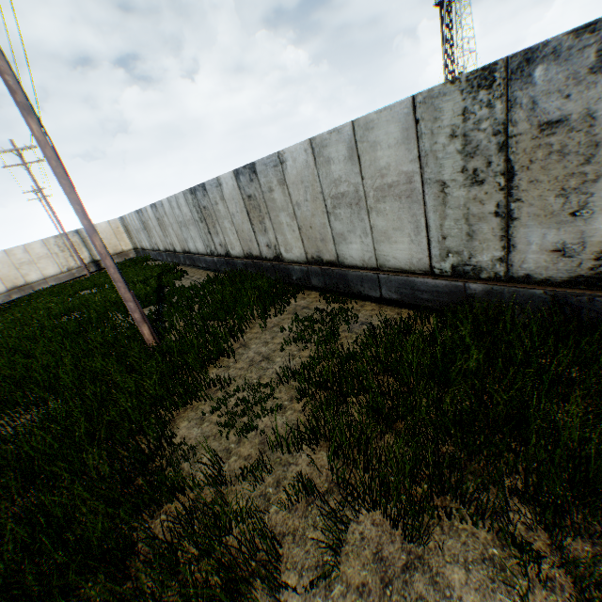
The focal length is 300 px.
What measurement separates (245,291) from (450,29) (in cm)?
8333

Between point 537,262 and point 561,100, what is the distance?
78.3 inches

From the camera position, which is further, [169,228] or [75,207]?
[169,228]

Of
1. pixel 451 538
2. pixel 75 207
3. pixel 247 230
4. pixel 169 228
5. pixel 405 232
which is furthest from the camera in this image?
pixel 169 228

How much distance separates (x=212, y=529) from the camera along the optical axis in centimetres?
331

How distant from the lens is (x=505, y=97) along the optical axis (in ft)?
12.3

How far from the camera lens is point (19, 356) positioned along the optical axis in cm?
887

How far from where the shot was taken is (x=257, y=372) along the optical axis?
5840 mm

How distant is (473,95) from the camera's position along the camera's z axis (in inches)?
157

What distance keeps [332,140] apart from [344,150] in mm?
354

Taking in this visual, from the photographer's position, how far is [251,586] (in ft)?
8.99

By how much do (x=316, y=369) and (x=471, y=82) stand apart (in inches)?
188

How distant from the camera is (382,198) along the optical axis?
5734 mm

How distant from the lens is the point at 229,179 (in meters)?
9.60

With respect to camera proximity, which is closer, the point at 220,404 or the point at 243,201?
the point at 220,404

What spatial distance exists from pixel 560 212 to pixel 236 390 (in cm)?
542

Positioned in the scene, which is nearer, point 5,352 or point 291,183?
point 291,183

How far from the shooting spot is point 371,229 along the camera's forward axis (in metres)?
6.27

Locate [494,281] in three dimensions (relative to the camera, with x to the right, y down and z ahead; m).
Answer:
(3.12, -0.31, 4.86)

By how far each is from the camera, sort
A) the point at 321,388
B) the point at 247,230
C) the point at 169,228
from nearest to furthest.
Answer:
the point at 321,388 < the point at 247,230 < the point at 169,228

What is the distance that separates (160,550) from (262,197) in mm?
7890

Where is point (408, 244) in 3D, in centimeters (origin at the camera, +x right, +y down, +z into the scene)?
(205, -108, 574)

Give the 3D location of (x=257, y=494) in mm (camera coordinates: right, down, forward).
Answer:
(-514, 2273, 3539)
